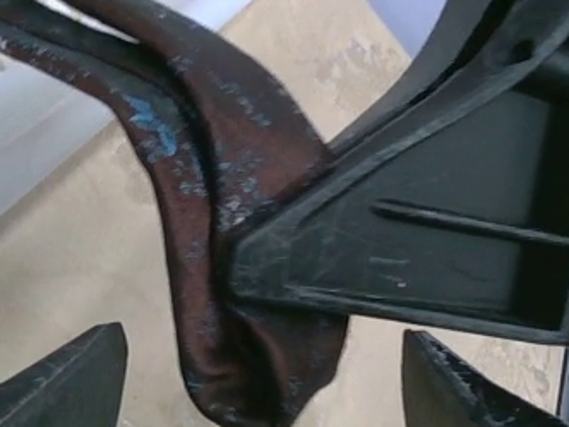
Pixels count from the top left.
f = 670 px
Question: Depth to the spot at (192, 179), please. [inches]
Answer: 5.0

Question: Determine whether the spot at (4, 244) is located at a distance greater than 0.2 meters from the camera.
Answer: Yes.

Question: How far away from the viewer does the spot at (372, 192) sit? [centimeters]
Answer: 14.0

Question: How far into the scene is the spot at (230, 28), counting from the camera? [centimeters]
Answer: 43.2

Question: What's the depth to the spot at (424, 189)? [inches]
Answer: 5.7

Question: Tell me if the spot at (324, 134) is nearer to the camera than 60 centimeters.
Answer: Yes.

